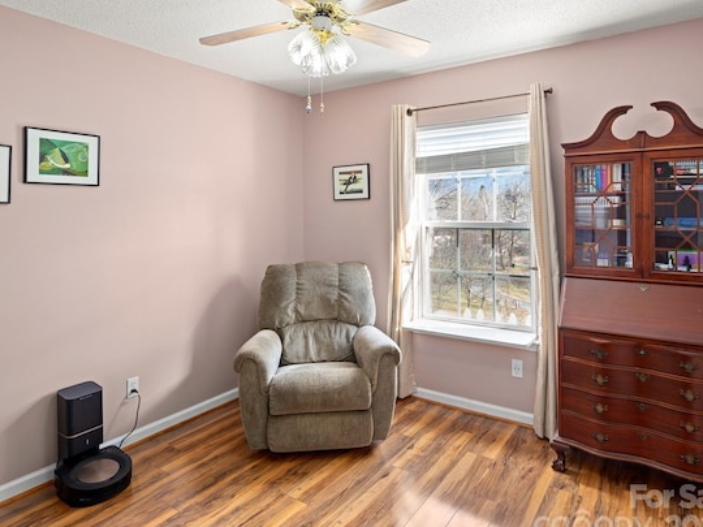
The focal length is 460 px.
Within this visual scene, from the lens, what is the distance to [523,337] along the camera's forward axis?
10.4 feet

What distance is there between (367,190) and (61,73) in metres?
2.18

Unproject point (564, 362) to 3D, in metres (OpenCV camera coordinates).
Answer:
(1.17, 0.54, 2.55)

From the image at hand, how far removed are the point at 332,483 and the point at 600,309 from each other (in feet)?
5.65

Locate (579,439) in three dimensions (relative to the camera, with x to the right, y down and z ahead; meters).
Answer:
(1.23, 0.95, 2.53)

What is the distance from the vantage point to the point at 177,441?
3009 mm

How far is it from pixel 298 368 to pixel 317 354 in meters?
0.29

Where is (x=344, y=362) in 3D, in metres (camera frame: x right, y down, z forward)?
(-0.05, 0.68, 3.19)

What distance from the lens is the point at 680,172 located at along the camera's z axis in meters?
2.34

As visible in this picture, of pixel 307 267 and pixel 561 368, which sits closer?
pixel 561 368

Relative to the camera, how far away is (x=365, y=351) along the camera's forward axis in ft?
9.49

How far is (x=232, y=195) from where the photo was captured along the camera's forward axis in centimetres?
353

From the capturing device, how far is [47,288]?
250cm

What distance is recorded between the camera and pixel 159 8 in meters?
2.31

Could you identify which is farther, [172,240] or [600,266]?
[172,240]

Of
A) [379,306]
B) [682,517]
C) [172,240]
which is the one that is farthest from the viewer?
[379,306]

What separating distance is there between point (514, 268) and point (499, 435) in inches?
44.3

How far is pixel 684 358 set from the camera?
223cm

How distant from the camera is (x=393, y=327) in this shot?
141 inches

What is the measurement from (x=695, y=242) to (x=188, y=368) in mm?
3185

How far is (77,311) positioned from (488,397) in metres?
2.74

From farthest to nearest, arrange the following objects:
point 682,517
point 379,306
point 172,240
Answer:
point 379,306 → point 172,240 → point 682,517
